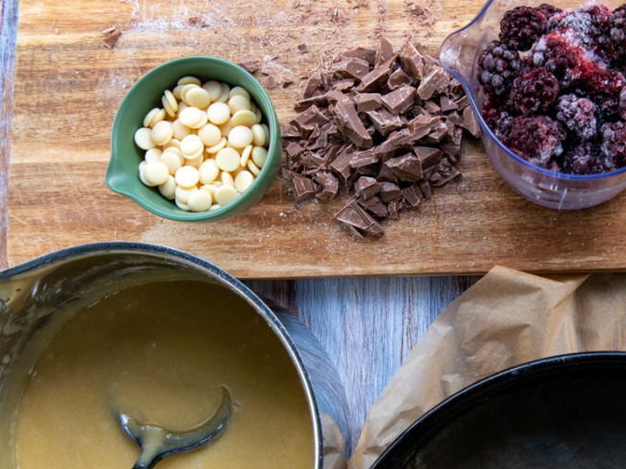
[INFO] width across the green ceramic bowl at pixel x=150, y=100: 8.4 centimeters.
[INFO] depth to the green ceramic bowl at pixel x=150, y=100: 45.1 centimeters.
